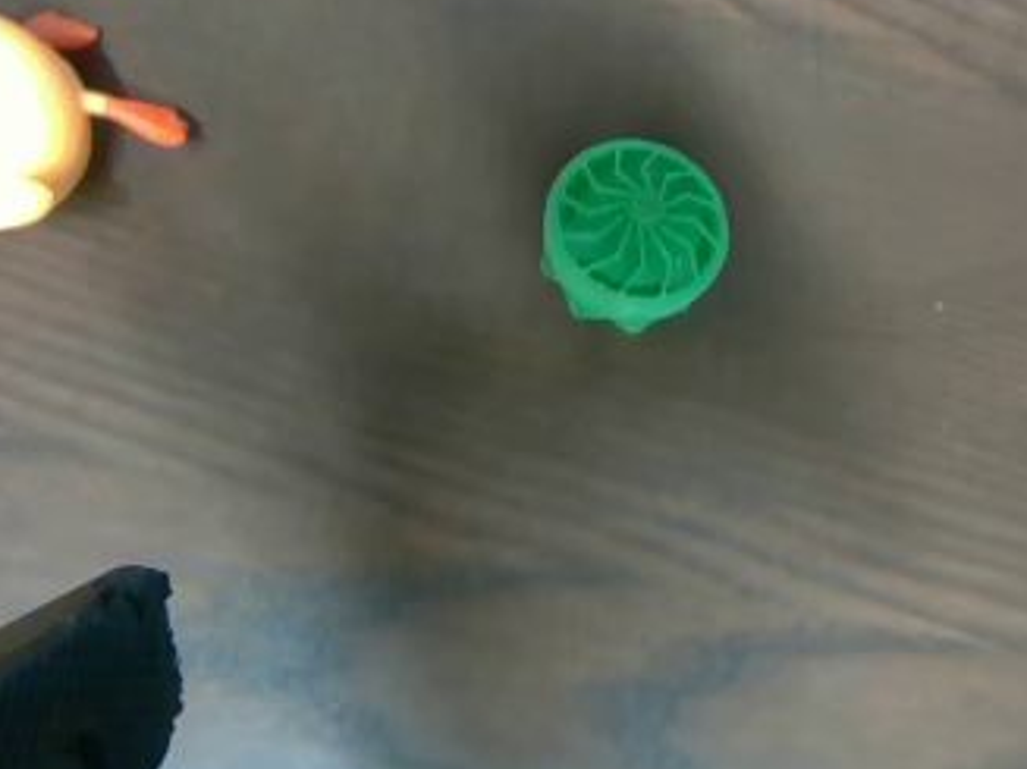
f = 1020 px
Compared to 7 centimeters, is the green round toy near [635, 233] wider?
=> No.
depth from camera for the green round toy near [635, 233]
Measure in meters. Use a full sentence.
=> Measured from the camera, the green round toy near [635, 233] is 0.279 meters away.
